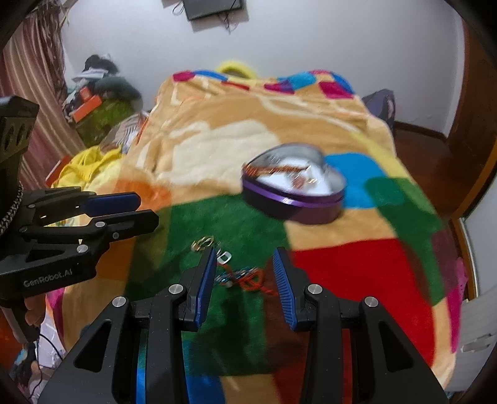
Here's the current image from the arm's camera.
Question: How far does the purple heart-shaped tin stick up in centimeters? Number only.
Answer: 3.0

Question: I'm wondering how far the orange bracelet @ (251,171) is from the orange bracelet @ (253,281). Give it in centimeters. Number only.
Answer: 10.0

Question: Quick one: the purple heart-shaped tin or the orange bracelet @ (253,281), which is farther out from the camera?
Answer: purple heart-shaped tin

